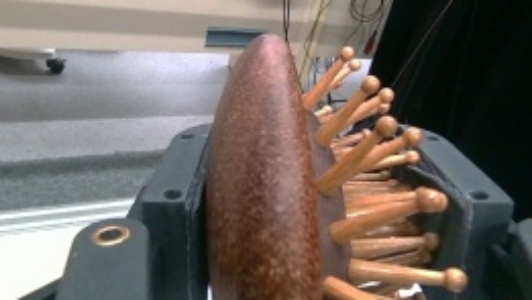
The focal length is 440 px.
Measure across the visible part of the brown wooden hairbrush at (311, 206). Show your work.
Actual size ≈ 4.5 cm
Opposite edges: (208, 210), (445, 202)
Apparent size = √((445 - 208)² + (210 - 202)²) = 237 px
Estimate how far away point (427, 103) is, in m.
1.414
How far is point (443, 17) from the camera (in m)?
1.225
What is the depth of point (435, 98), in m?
1.406
